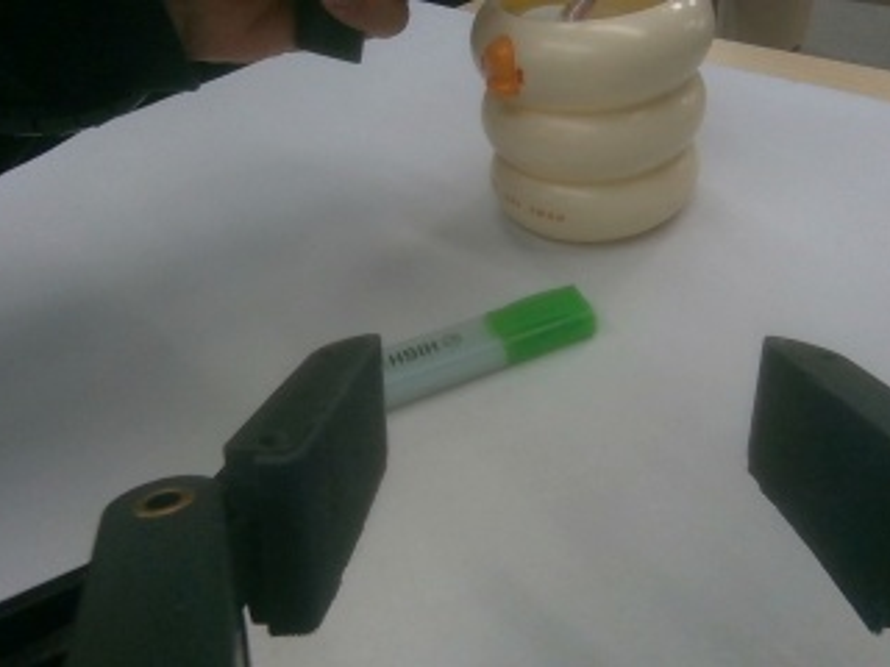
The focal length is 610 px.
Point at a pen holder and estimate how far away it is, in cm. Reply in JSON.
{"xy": [593, 104], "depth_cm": 23.7}
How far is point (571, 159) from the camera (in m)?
0.254
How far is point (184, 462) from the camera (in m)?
0.221
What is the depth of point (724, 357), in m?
0.232
